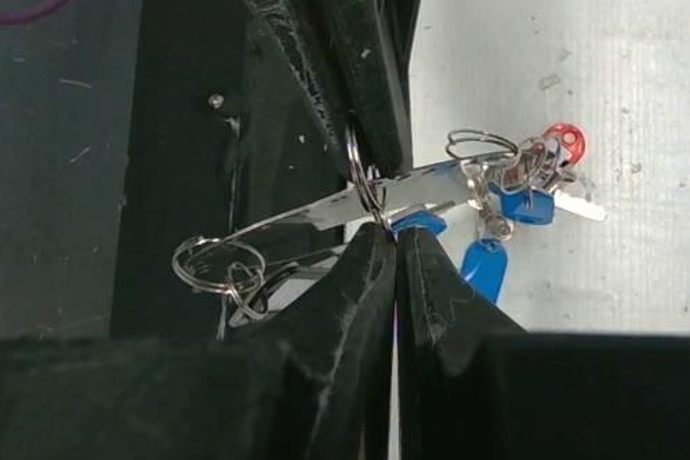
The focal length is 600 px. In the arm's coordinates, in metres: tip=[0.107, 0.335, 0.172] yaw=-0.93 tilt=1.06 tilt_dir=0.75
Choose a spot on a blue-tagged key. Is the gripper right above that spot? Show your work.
Blue-tagged key: at (486, 259)
Where the gripper would land: (463, 255)
Error right in the image ≈ 0.012 m
Error up in the image ≈ -0.002 m
Image right, in the arm's axes = (cos(yaw), sin(yaw)) = (cos(-0.93), sin(-0.93)) = (0.598, -0.802)
Image up, in the arm's axes = (-sin(yaw), cos(yaw)) = (0.802, 0.598)
Move = error right · image right + error up · image up = 0.012 · (0.598, -0.802) + (-0.002) · (0.802, 0.598) = (0.006, -0.011) m
Target = tip + move = (0.107, 0.335) + (0.006, -0.011) = (0.113, 0.324) m
Length of the move = √(0.006² + (-0.011)²) = 0.013 m
Lined up (within 0.02 m)? 0.013 < 0.02, so yes
